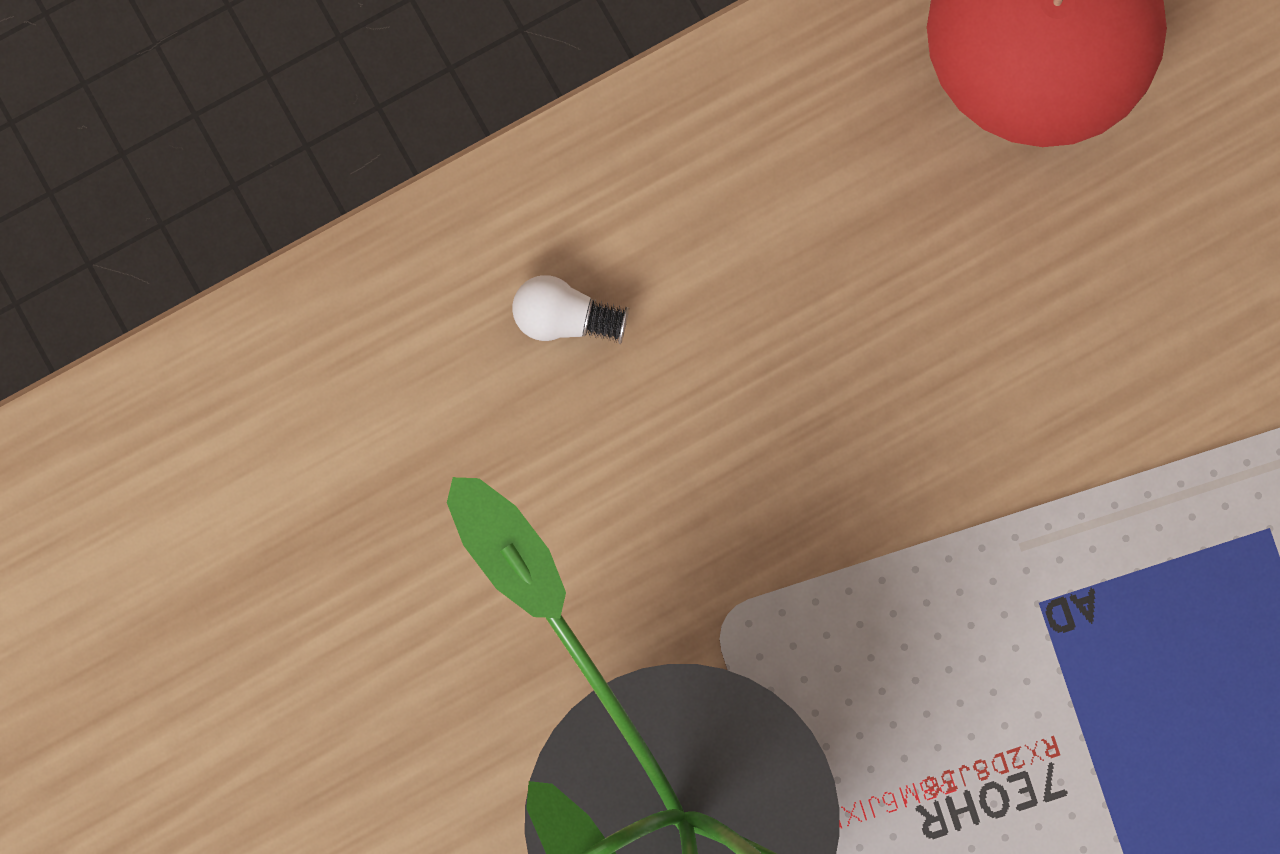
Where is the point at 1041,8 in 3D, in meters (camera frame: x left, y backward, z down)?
(-0.117, -1.219, -0.122)

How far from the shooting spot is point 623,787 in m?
1.172

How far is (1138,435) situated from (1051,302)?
1.90 inches

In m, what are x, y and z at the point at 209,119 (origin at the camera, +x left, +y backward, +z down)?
(0.216, -2.105, -0.155)

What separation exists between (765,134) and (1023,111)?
0.090m

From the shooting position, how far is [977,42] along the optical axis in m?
1.226

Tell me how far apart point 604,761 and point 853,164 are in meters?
0.217

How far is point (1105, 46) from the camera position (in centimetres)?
122.2

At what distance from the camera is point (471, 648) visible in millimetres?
1258

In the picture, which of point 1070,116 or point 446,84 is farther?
point 446,84

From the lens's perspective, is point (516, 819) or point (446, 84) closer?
point (516, 819)

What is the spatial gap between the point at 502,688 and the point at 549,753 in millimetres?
86

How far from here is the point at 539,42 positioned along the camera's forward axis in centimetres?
211.1

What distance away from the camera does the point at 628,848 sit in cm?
117.0

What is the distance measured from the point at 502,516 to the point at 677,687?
9.7 centimetres

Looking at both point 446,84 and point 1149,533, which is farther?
point 446,84

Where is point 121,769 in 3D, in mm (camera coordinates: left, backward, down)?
(155, -1253, 102)

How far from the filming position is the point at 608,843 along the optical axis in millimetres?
1022

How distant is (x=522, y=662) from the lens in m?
1.258

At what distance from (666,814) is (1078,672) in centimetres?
23.0

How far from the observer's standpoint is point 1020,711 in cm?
125.5
